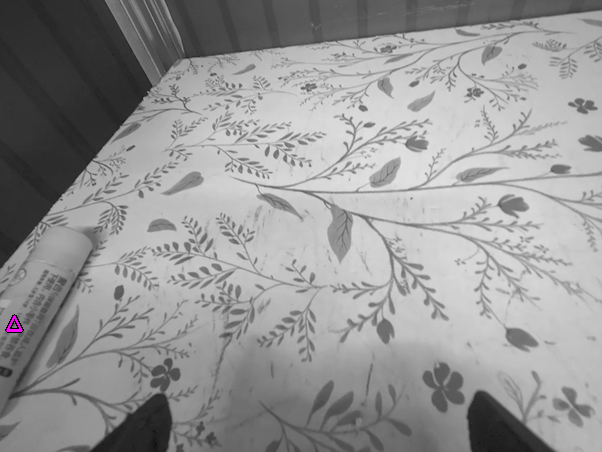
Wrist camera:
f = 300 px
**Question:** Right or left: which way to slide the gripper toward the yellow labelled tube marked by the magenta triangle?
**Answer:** left

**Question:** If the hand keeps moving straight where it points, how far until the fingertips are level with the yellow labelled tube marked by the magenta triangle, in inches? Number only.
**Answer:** 2.3

